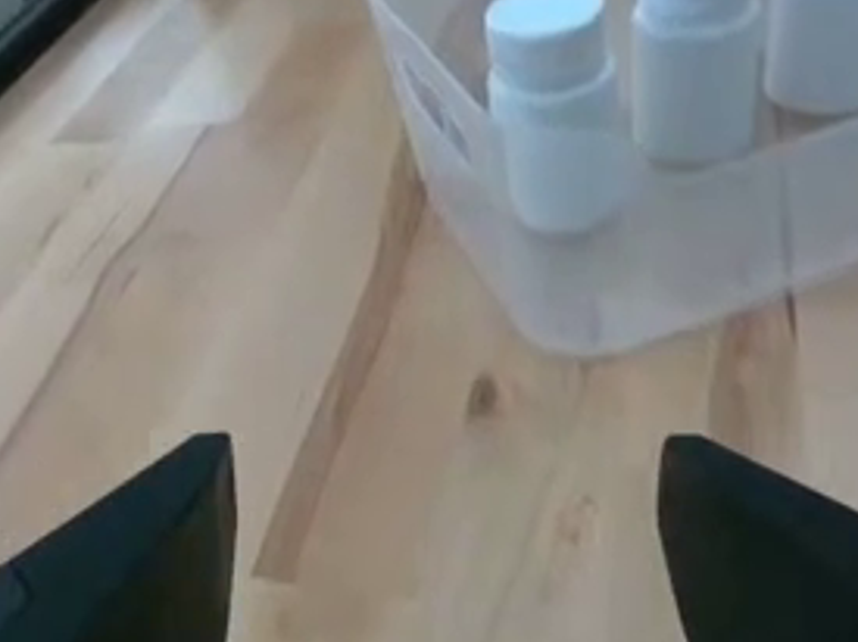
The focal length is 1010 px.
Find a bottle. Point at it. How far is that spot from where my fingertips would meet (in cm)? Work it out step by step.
Where the fingertips would meet: at (452, 481), depth: about 11.0 cm
Bottle: at (700, 38), depth: about 32.1 cm
Forward = object depth - fingertip depth = 32.1 - 11.0 = 21.1 cm
Right of the fingertips: about 9.9 cm
Down from the fingertips: about -10.4 cm
Distance = sqrt(forward^2 + right^2 + down^2) = sqrt(21.1^2 + 9.9^2 + (-10.4)^2) = 25.5 cm
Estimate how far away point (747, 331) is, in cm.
32.6
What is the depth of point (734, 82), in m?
0.332
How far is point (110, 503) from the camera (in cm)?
8.6
